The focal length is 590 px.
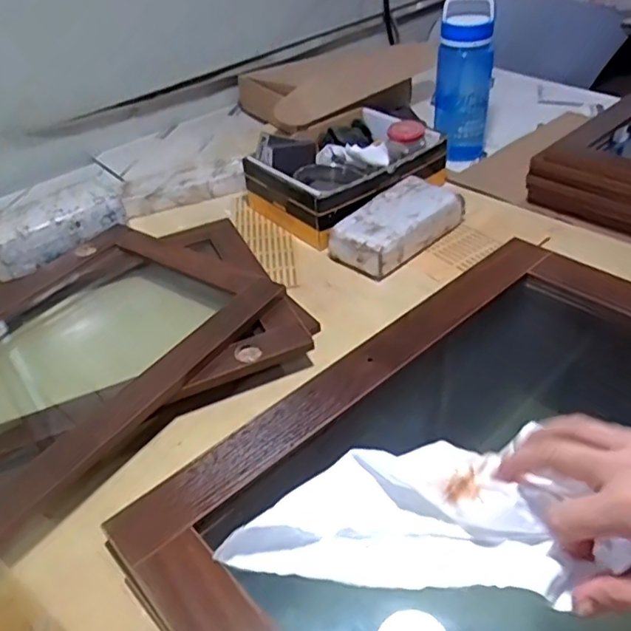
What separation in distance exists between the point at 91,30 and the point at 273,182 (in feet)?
2.115

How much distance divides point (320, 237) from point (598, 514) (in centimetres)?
71.8

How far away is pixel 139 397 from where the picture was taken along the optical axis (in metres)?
0.694

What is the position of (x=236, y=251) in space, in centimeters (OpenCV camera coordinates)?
(-12.0, -9.7, 89.5)

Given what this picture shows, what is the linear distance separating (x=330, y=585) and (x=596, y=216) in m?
0.835

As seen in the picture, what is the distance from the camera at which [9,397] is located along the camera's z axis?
73.8 cm

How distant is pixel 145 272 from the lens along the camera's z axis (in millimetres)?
872

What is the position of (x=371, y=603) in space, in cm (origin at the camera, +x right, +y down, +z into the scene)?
(3.2, 16.4, 33.8)

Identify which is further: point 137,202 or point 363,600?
point 137,202

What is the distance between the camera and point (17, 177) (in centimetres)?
130.5

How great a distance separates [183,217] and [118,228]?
0.150 metres

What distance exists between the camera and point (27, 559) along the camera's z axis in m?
0.579

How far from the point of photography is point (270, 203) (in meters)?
1.040

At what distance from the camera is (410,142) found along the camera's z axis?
105.3 centimetres

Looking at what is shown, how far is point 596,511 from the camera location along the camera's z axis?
0.308 meters

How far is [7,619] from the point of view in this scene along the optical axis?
1.387 feet

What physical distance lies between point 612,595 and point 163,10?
1.526 meters

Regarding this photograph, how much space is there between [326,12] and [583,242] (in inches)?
44.85

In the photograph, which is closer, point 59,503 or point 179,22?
point 59,503

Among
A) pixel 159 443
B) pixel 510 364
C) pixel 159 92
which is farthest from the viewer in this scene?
pixel 159 92

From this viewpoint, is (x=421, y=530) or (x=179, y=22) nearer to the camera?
(x=421, y=530)

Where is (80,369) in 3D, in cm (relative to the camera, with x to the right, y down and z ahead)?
(-30.2, 6.9, 76.1)

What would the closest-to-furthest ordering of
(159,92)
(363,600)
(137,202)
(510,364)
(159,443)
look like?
1. (363,600)
2. (510,364)
3. (159,443)
4. (137,202)
5. (159,92)
